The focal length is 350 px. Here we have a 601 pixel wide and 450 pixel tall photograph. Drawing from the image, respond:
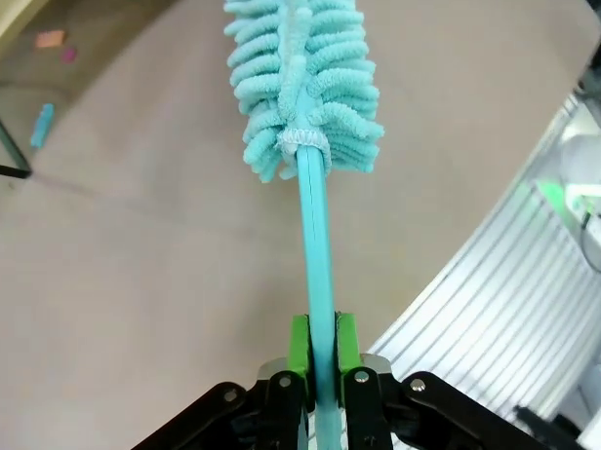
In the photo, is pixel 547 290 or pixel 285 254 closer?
pixel 285 254

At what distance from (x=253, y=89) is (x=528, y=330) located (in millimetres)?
608

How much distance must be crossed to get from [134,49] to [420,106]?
316 mm

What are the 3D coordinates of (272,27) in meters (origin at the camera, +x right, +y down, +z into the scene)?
(-0.012, -0.083, 0.132)

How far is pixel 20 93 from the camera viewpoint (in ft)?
1.020

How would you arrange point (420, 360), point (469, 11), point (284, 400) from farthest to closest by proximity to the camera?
point (420, 360) > point (469, 11) > point (284, 400)

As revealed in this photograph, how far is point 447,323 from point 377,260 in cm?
24.4

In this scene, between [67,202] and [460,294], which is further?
[460,294]

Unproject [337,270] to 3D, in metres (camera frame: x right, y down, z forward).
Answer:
(0.035, 0.044, 0.338)

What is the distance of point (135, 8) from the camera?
324 millimetres

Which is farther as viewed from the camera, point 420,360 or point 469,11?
point 420,360

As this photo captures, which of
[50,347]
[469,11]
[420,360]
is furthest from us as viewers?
[420,360]

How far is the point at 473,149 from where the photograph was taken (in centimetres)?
35.3

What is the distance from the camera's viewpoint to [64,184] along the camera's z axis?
0.316 meters

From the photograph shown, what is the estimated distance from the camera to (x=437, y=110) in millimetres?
350

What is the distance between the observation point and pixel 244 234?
331mm

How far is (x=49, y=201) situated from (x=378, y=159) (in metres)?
0.351

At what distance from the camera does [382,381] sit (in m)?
0.099

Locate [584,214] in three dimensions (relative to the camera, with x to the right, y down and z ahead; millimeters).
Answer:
(499, -25, 478)

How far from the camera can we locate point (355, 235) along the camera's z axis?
340mm

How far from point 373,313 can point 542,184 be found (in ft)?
1.384

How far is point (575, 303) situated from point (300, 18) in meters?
0.692

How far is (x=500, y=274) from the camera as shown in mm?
504
